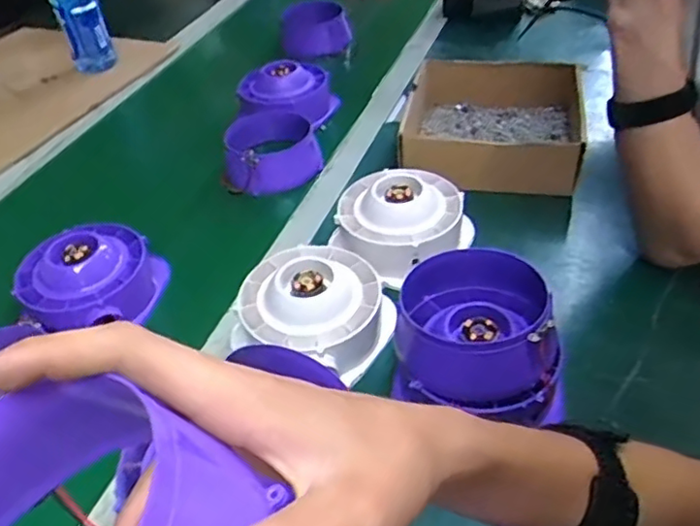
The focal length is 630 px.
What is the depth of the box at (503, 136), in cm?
79.2
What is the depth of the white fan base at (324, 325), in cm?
57.8
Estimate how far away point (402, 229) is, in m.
0.625
